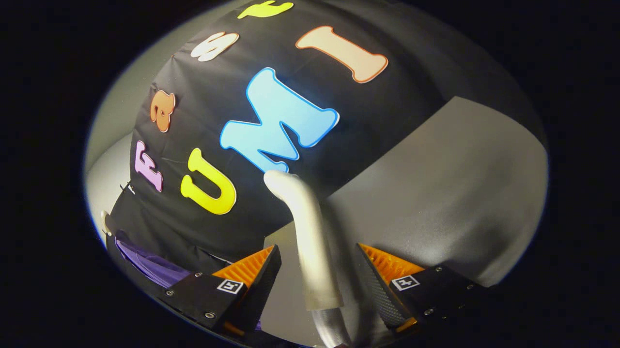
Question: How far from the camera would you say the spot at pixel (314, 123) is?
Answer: 0.437 meters

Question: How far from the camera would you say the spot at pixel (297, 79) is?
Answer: 0.365 meters

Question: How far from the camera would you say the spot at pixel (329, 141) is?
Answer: 0.465 meters

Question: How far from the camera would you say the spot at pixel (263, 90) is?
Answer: 0.380 meters

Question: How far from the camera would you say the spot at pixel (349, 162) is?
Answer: 0.499 meters

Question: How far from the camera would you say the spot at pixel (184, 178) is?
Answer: 0.557 meters

